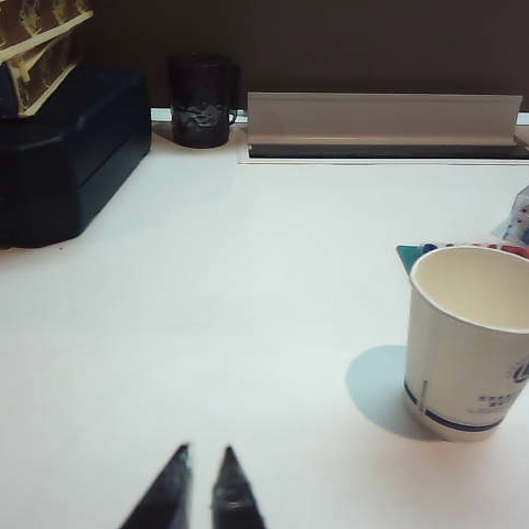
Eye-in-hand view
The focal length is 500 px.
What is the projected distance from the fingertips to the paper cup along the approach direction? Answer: Approximately 17.0 cm
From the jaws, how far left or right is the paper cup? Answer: Right by 14.0 cm
